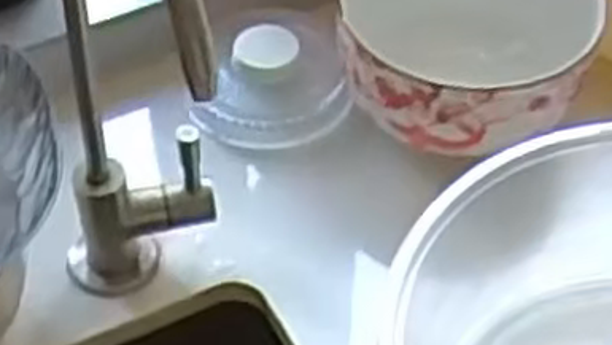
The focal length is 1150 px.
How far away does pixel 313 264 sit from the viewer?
1.827ft

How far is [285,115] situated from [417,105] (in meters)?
0.091

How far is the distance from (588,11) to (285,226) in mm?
180

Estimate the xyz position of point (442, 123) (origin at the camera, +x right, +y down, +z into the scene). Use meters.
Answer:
(0.062, -0.022, 0.533)

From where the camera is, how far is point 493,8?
592 millimetres

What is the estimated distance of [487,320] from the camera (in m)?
0.515

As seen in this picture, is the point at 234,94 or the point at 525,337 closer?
the point at 525,337

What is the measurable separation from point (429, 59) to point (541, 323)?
0.163m

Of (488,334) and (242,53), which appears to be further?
(242,53)

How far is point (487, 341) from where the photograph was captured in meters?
0.507

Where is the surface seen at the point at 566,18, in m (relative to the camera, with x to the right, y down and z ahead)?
(0.127, -0.075, 0.574)

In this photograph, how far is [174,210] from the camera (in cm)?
51.2

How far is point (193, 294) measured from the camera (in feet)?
1.728

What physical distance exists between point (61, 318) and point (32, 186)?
73mm

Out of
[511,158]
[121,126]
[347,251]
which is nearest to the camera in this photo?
[511,158]

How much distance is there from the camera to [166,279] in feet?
1.748

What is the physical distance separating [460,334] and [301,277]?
0.284ft

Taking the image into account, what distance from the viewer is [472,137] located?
53.9 centimetres

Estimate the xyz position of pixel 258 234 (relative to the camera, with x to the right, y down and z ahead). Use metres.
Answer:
(-0.024, 0.031, 0.570)

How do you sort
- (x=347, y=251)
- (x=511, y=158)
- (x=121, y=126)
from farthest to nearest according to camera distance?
(x=121, y=126) > (x=347, y=251) > (x=511, y=158)

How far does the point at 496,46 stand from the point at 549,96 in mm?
69

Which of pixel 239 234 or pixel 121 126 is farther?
pixel 121 126

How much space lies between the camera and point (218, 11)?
2.062ft
